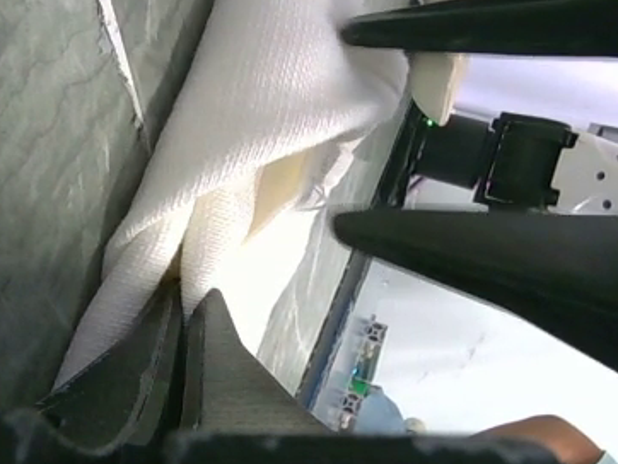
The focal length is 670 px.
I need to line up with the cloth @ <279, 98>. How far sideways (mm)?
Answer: 17 millimetres right.
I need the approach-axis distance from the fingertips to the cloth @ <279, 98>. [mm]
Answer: ~15 millimetres.
